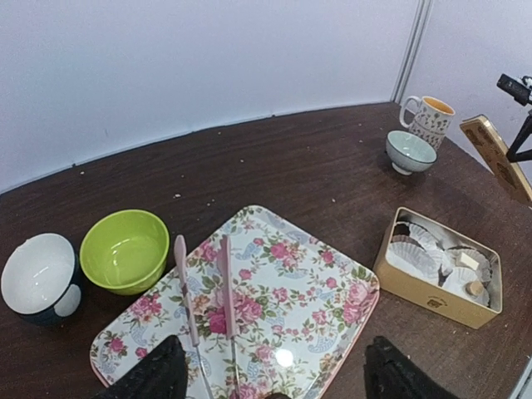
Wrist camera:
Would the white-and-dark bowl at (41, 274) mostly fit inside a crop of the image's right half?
no
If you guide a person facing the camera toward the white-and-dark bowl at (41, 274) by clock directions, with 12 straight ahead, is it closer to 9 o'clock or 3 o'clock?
3 o'clock
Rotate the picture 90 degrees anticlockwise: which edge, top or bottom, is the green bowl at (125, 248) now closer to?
bottom
